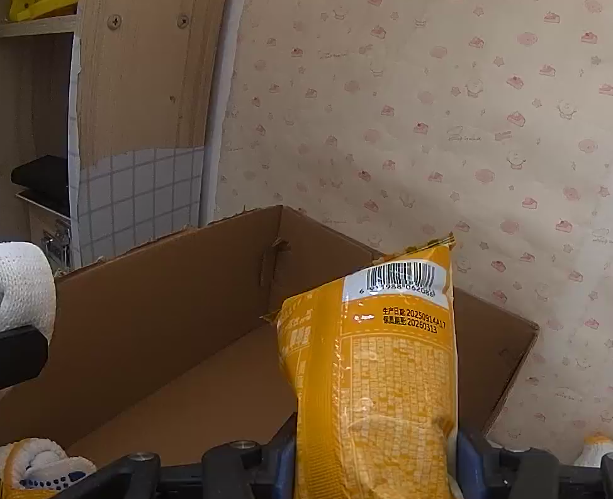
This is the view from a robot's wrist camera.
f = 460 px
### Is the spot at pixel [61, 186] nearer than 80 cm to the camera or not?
yes

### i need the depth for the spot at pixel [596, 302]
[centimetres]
The spot at pixel [596, 302] sits about 25.8 cm away.

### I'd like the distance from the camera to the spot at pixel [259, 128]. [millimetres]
I'd say 370 mm.

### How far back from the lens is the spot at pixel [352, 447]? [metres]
It's 0.098 m away.

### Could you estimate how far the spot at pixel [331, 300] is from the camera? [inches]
5.6 in or so.

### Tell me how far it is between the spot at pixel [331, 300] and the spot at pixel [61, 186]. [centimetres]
roughly 35.0 cm

